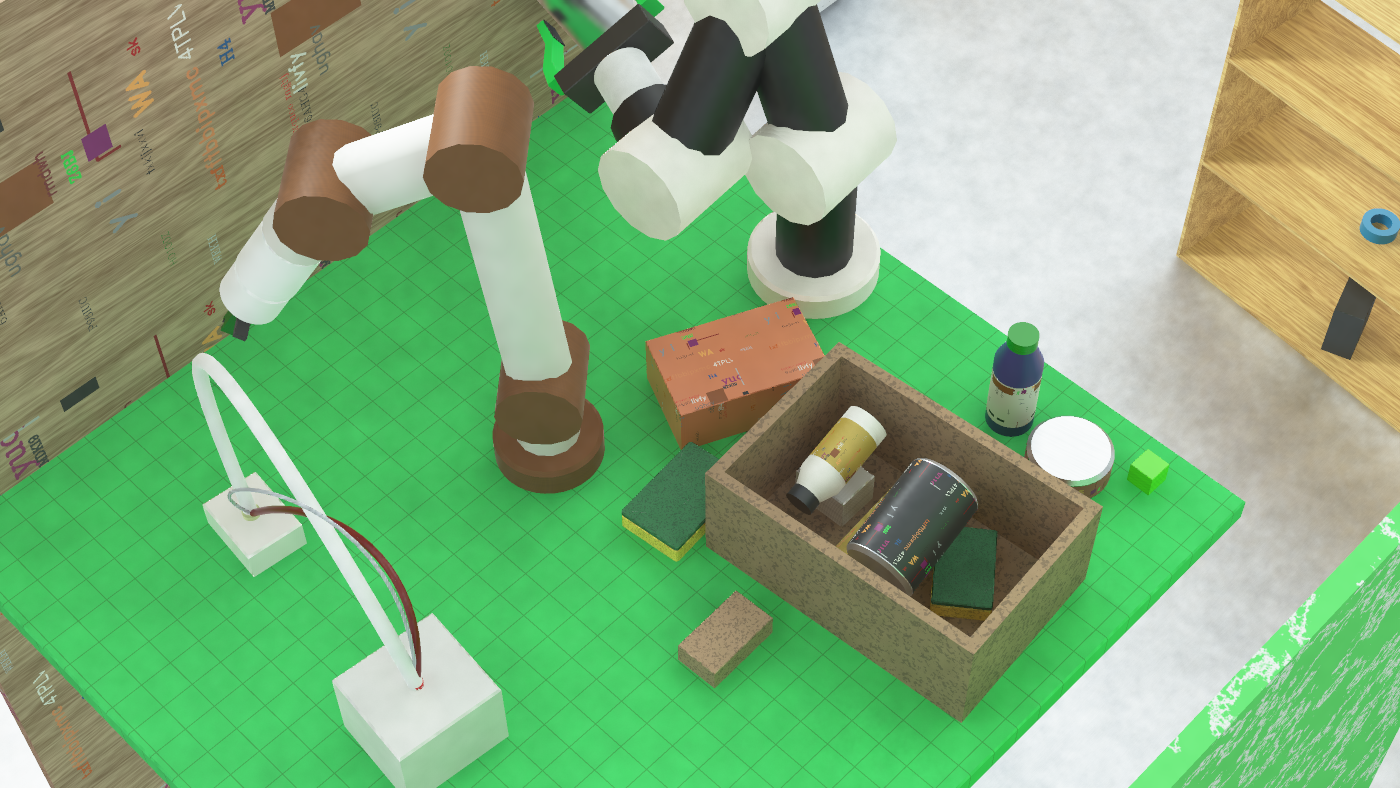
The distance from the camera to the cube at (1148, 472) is 210 cm.
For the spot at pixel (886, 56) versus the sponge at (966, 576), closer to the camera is the sponge at (966, 576).
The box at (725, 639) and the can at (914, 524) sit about 20 cm from each other.
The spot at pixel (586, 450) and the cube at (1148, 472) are 54 cm apart.
